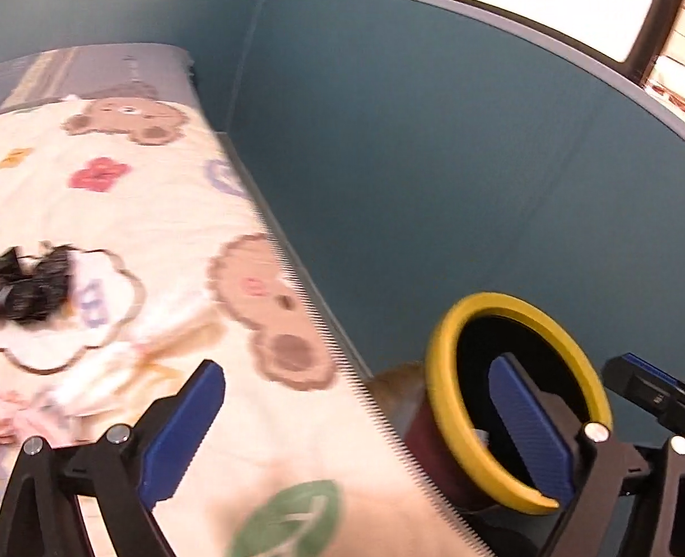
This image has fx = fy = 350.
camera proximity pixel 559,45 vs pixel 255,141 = pixel 559,45
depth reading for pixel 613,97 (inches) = 12.6
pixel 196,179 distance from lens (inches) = 16.2
